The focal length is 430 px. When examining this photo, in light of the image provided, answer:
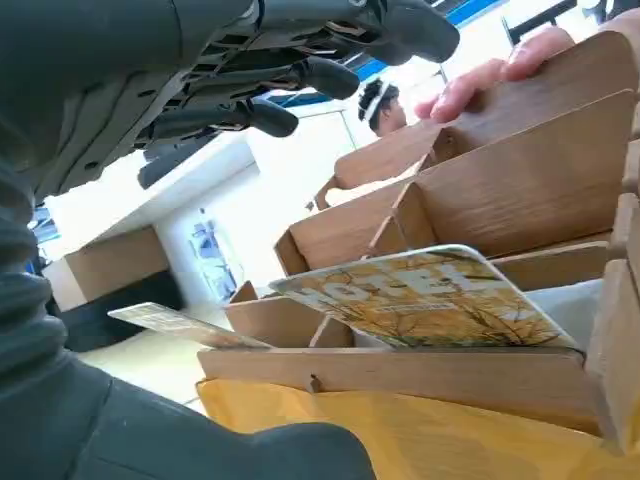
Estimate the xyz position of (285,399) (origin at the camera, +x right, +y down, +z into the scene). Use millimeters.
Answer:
(-13, 62, 166)

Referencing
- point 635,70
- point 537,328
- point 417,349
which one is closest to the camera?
point 537,328

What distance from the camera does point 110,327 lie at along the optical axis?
2.851 feet

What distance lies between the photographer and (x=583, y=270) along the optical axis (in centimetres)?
10.1

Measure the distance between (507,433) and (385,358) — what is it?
0.037m

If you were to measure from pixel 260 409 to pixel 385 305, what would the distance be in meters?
0.116

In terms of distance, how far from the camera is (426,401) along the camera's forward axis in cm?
11.5

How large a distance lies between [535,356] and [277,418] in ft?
0.392

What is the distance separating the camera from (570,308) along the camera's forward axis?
9.7 cm

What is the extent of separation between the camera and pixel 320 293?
96 mm

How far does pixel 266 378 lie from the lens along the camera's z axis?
0.174 m

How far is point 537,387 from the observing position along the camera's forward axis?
0.090m

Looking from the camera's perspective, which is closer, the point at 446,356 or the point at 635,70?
the point at 446,356

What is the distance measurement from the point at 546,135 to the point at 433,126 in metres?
0.084

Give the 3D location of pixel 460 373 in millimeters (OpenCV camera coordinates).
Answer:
(35, 33, 104)

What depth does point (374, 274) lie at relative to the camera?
7.8 cm

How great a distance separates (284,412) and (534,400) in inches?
4.13

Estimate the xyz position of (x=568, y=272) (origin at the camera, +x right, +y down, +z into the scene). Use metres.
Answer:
(0.062, 0.008, 0.103)

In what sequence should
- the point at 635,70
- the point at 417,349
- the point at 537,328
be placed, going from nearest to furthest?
the point at 537,328, the point at 417,349, the point at 635,70

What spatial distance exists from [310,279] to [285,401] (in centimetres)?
9.5

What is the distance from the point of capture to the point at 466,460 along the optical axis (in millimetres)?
111

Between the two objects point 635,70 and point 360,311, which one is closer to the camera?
point 360,311

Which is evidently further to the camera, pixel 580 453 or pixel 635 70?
pixel 635 70
